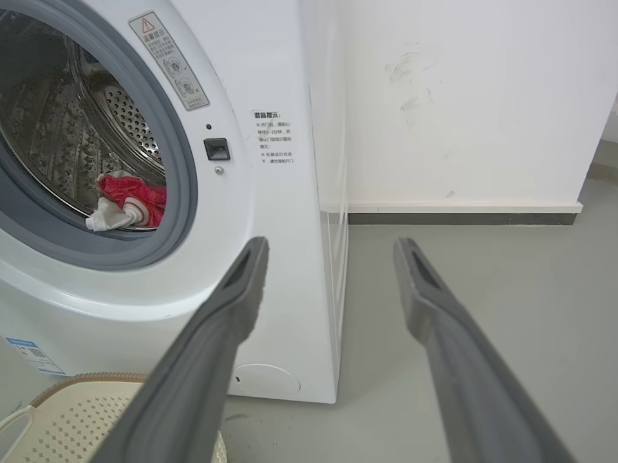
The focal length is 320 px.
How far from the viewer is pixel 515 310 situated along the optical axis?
2.235 feet

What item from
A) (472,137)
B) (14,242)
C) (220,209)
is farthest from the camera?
(472,137)

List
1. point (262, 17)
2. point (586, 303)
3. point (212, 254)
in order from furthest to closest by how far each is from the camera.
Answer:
point (586, 303) > point (212, 254) > point (262, 17)

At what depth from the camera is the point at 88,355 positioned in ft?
1.84

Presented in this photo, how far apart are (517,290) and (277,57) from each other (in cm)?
76.6

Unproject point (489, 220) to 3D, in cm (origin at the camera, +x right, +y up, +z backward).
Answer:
(55.0, 3.3, -92.7)

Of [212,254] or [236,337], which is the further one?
[212,254]

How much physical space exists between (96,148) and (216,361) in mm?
814

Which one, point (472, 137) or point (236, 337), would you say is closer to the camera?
point (236, 337)

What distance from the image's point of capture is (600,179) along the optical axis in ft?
3.52

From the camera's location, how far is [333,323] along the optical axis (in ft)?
1.55

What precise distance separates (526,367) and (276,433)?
480 millimetres

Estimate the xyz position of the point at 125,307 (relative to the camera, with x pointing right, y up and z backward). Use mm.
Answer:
(-272, -113, -480)

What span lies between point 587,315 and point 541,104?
50.6cm

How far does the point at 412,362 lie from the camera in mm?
617

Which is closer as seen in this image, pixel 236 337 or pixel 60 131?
pixel 236 337

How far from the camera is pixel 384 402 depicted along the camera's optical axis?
0.56m

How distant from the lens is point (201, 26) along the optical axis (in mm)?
235

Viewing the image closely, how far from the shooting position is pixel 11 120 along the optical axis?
1.812 ft

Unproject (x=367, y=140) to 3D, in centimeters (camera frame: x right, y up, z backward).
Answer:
(16.1, 25.2, -86.1)

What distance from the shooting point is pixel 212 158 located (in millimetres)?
319

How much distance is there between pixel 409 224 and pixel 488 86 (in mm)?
433

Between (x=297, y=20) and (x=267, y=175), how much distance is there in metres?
0.13
